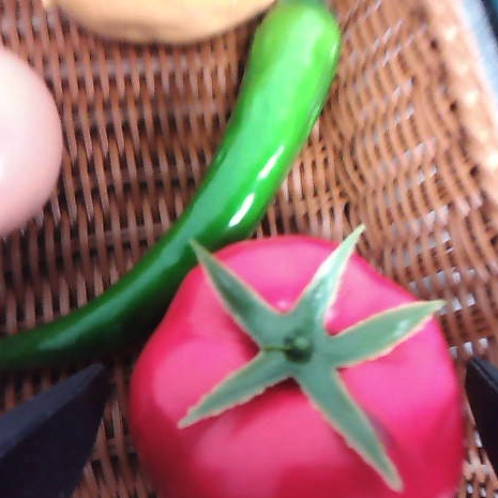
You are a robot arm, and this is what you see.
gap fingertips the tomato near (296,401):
2.7 cm
